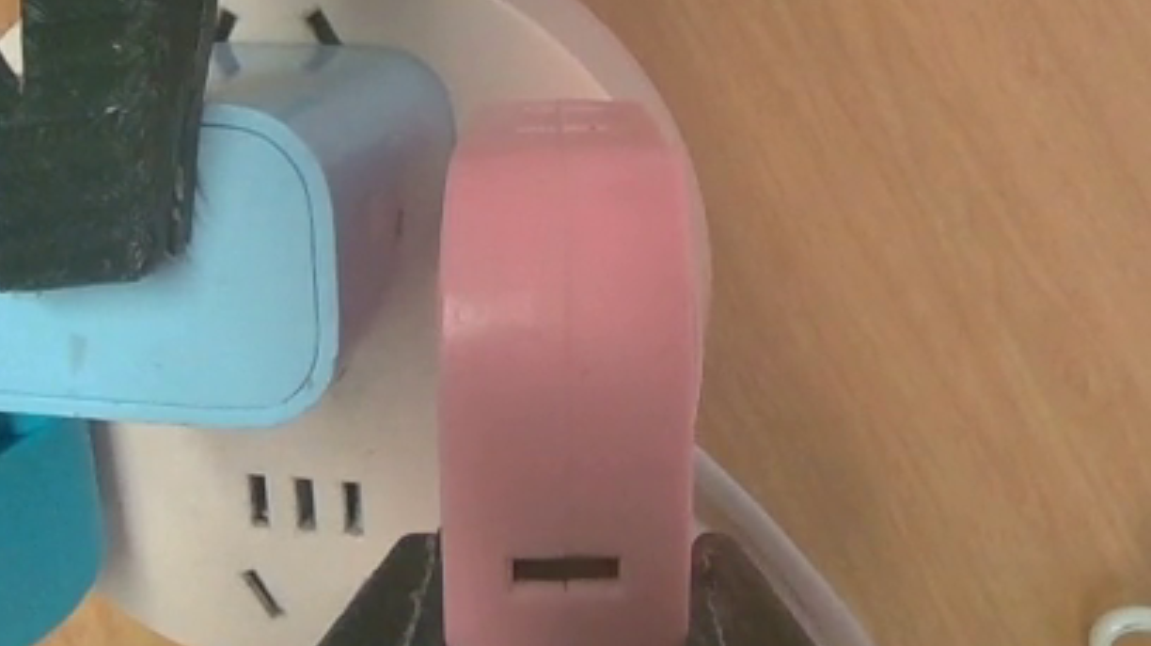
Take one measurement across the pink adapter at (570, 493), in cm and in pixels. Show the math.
Actual span ≈ 1.6 cm
Edges: (441, 493), (692, 493)
Apparent span = 692 - 441 = 251 px
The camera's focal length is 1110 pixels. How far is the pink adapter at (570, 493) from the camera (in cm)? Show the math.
Distance from the camera = focal length × actual span / apparent span = 1110 × 1.6 / 251 = 7.1 cm
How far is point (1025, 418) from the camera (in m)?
0.373
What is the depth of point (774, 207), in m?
0.360
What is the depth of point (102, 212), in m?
0.082
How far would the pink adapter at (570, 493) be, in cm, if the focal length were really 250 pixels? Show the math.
Distance from the camera = focal length × actual span / apparent span = 250 × 1.6 / 251 = 1.6 cm
